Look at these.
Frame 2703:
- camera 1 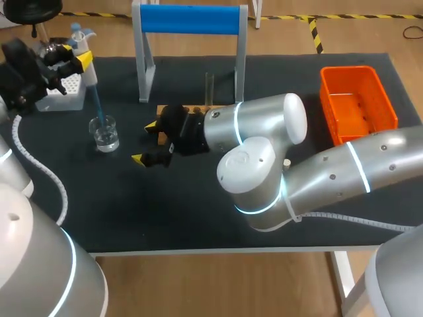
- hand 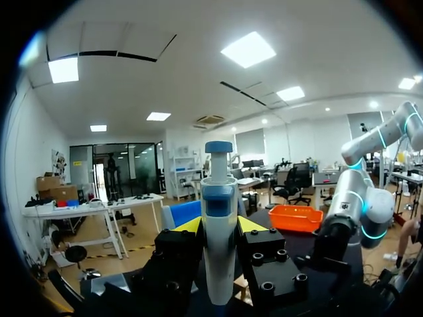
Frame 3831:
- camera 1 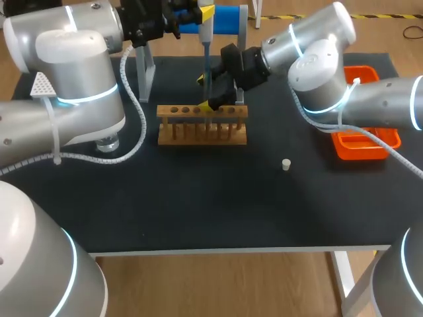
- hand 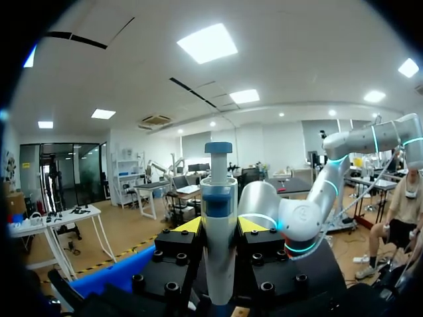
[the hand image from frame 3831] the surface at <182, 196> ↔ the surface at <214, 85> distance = 2.1 meters
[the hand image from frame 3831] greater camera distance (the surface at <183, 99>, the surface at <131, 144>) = The surface at <131, 144>
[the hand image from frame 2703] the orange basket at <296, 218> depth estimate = 0.5 meters
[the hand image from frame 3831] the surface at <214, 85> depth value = 2.4 meters
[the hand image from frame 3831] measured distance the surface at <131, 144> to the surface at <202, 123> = 2.7 meters
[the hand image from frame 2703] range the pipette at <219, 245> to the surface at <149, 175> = 6.2 meters
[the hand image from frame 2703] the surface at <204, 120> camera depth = 4.5 meters
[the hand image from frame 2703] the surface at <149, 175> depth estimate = 5.6 meters
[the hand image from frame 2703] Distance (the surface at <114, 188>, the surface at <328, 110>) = 6.1 meters
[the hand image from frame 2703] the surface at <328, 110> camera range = 3.1 meters
